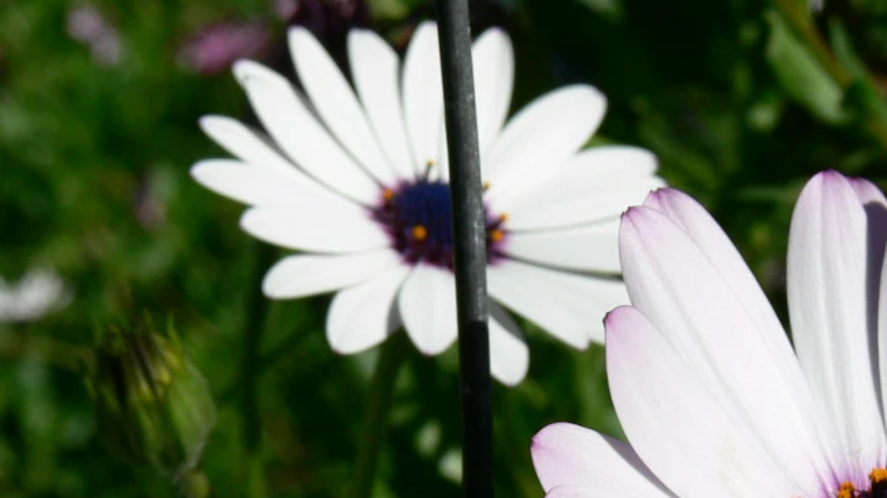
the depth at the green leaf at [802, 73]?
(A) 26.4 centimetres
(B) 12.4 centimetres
(A) 26.4 centimetres
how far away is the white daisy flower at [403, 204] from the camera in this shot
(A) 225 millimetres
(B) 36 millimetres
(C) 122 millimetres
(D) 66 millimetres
(A) 225 millimetres
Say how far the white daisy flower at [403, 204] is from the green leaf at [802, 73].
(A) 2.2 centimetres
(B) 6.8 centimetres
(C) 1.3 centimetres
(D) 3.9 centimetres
(B) 6.8 centimetres
